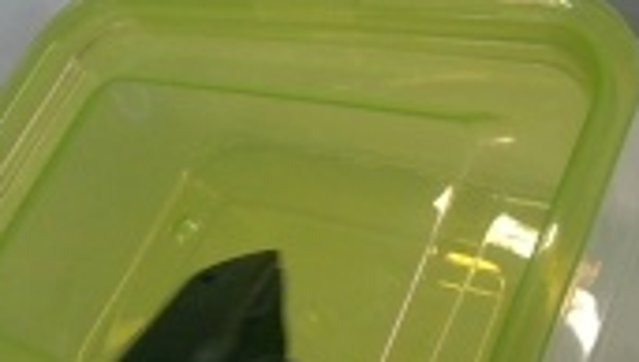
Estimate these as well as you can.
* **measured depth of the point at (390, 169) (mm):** 195
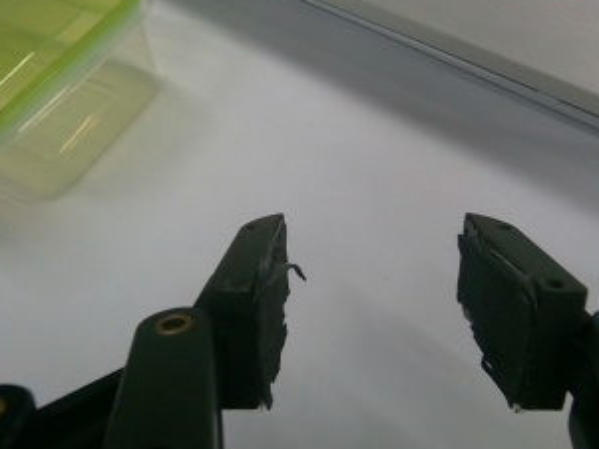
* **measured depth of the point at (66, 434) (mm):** 62
